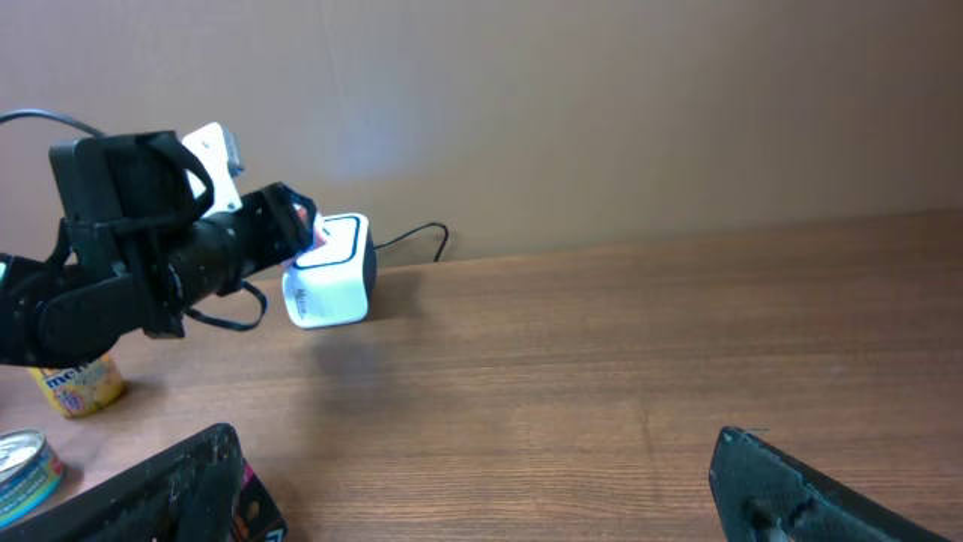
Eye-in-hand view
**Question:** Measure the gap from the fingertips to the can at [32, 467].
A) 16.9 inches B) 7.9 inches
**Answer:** A) 16.9 inches

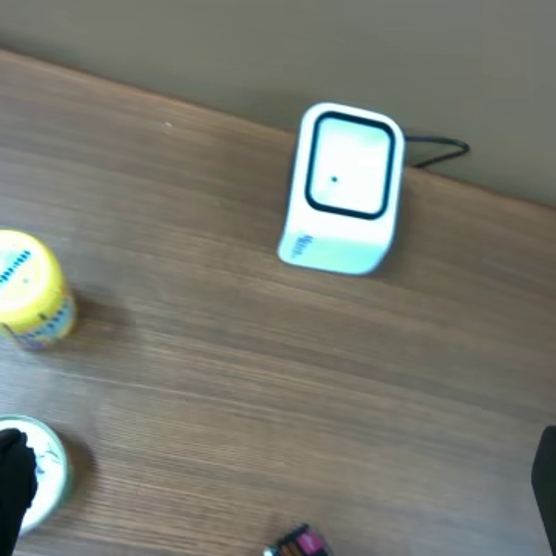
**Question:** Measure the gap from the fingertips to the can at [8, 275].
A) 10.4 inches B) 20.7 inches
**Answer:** A) 10.4 inches

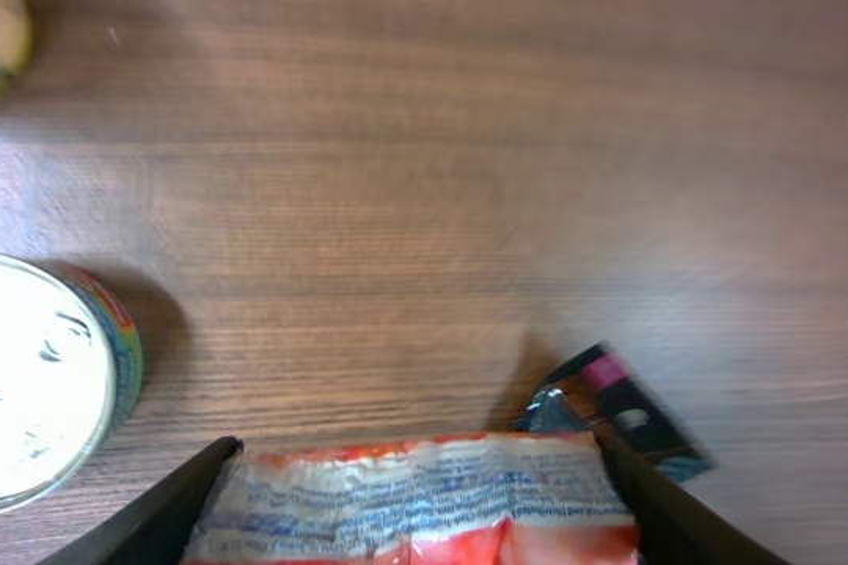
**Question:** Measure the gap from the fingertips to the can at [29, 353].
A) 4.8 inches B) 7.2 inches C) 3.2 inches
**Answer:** A) 4.8 inches

